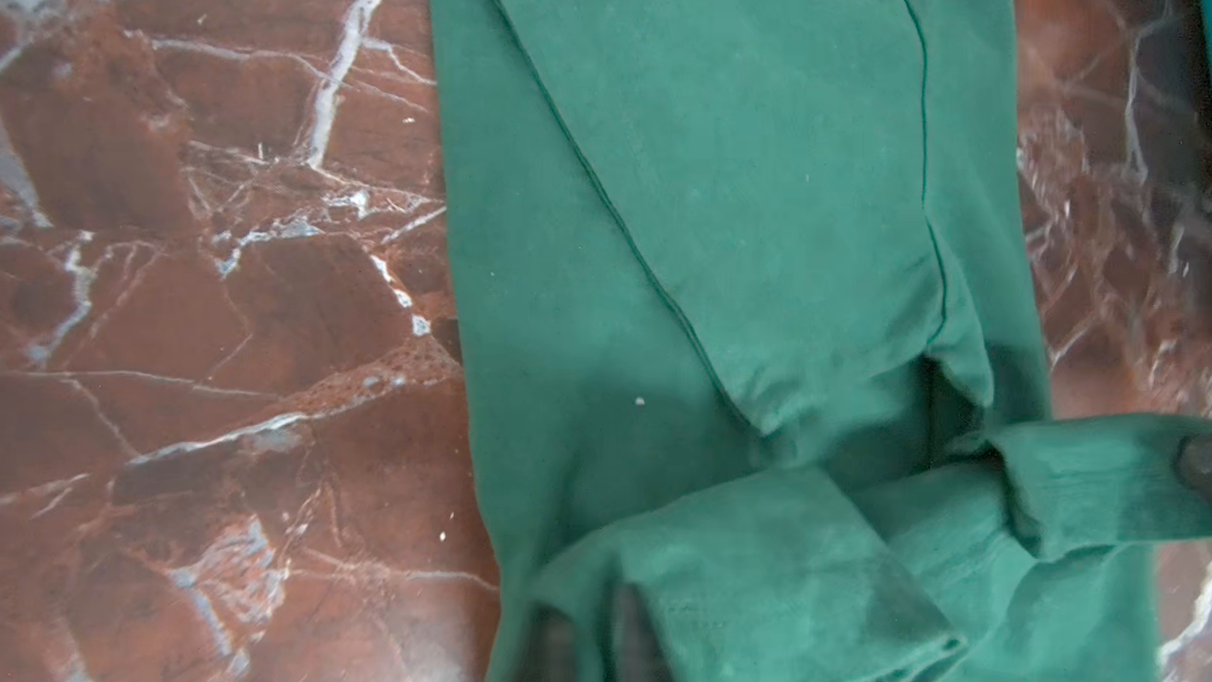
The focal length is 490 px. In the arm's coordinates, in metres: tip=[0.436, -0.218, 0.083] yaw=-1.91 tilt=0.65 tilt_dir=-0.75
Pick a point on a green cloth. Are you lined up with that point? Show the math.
Green cloth: pixel (730, 204)
Spot straight below the gripper: (529, 532)
Gap right in the picture ≈ 0.072 m
Gap up in the picture ≈ 0.107 m
Picture right, in the arm's axes = (cos(yaw), sin(yaw)) = (cos(-1.91), sin(-1.91)) = (-0.333, -0.943)
Picture up, in the arm's axes = (-sin(yaw), cos(yaw)) = (0.943, -0.333)
Move = gap right · picture right + gap up · picture up = 0.072 · (-0.333, -0.943) + 0.107 · (0.943, -0.333) = (0.077, -0.104) m
Target = tip + move = (0.436, -0.218) + (0.077, -0.104) = (0.513, -0.322) m
Length of the move = √(0.077² + (-0.104)²) = 0.129 m
Lined up (within 0.02 m)? 0.129 ≥ 0.02, so no
